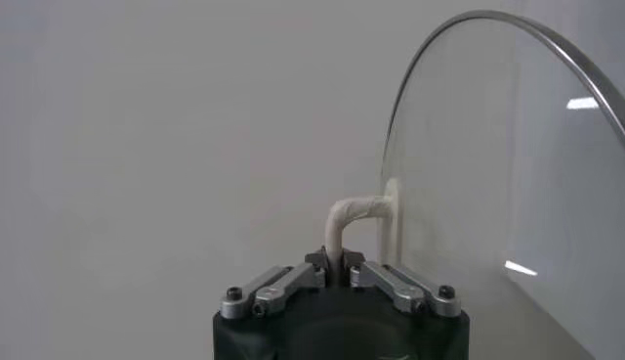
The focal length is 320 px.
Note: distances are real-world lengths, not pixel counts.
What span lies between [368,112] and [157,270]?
0.472 meters

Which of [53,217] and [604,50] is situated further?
[53,217]

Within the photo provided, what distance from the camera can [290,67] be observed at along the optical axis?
533 millimetres

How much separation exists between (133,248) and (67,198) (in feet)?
0.496

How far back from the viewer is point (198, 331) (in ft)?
1.969

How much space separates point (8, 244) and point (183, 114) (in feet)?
1.384

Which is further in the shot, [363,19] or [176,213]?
[176,213]

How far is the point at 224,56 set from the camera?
536mm

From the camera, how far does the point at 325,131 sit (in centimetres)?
54.3

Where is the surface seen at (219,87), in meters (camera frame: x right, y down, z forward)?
(-0.161, -0.158, 0.543)

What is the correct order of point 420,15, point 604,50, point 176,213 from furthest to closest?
1. point 176,213
2. point 420,15
3. point 604,50

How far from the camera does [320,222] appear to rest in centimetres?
56.2

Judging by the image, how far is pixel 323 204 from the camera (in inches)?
21.96

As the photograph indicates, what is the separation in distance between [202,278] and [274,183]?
0.222m

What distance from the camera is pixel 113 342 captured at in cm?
61.3

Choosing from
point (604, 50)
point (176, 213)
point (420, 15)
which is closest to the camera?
point (604, 50)

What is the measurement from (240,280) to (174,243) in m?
0.138

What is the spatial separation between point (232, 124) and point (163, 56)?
16.5cm

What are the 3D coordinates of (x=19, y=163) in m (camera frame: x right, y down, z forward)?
(-0.539, -0.032, 0.581)

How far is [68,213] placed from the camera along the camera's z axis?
584 millimetres

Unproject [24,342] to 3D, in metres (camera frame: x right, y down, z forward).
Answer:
(-0.567, 0.316, 0.626)

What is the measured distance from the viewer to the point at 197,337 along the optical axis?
1.976ft

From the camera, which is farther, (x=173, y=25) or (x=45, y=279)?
(x=45, y=279)
